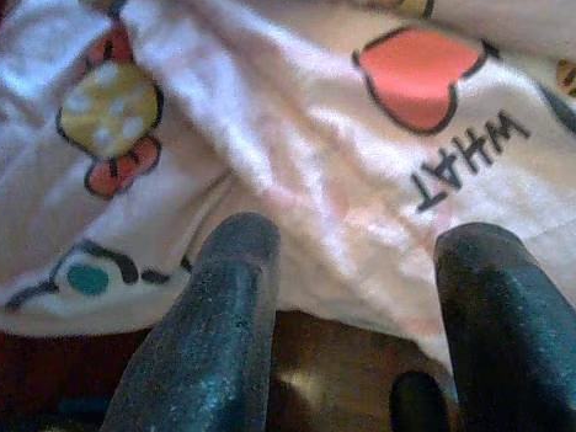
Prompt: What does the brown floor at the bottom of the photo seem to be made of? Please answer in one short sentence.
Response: The floor seems to be made of wood.

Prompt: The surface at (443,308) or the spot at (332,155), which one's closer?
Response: the surface at (443,308)

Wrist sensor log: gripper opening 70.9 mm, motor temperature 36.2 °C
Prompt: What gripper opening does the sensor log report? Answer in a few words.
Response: 70.9 mm

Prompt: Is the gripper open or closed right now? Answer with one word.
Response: Open

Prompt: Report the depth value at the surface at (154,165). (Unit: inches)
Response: approximately 11.7 inches

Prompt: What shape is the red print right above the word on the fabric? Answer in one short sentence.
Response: The red print is shaped like a heart.

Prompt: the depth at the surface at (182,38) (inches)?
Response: approximately 11.1 inches

